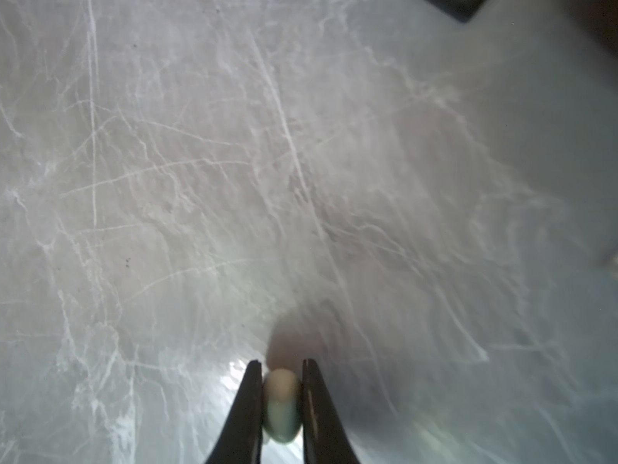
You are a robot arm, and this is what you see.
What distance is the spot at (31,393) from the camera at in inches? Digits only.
4.6
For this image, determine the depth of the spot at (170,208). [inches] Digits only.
4.4
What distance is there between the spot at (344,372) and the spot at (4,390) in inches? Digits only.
6.7
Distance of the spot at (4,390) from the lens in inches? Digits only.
4.7
